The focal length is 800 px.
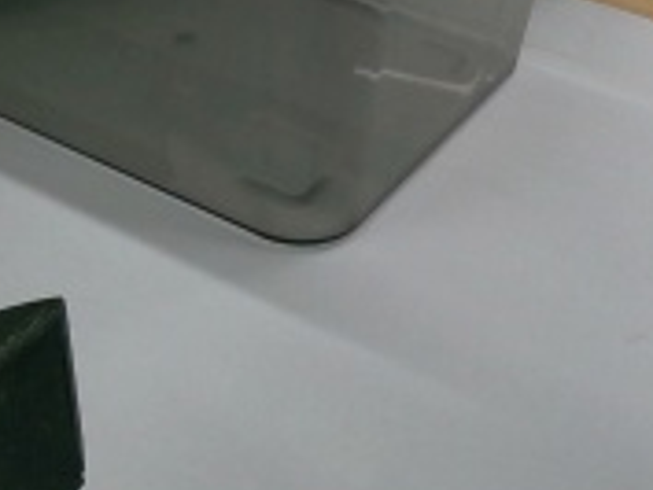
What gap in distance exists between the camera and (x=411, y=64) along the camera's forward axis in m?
0.220

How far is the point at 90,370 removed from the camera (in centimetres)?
19.0

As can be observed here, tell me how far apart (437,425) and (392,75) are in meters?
0.092

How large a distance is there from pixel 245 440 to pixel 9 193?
113 millimetres

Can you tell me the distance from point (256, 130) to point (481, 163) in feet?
0.311

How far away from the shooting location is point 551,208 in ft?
0.835

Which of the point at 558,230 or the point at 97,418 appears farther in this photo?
the point at 558,230

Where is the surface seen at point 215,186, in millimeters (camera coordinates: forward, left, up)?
(226, 30, 16)

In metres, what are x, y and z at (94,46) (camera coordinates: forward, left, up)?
(0.221, 0.062, 0.053)

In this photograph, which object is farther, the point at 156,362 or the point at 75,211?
the point at 75,211

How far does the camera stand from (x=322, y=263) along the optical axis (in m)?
0.225

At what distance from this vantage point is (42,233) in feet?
0.743

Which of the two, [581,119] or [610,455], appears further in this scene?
[581,119]

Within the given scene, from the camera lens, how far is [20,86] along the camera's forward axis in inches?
9.84

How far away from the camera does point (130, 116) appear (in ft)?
0.751

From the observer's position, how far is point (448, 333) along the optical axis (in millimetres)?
207

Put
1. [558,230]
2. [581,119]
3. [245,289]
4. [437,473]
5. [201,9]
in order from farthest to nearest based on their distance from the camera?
[581,119]
[558,230]
[245,289]
[201,9]
[437,473]

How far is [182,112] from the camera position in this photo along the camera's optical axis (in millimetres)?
217

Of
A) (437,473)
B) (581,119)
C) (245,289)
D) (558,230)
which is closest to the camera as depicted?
(437,473)

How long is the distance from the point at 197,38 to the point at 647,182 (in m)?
0.160

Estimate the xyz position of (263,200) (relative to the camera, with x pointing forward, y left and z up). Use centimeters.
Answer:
(22.0, 1.7, 1.2)

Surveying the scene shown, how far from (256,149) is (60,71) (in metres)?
0.067

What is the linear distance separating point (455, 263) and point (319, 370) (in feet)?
0.191
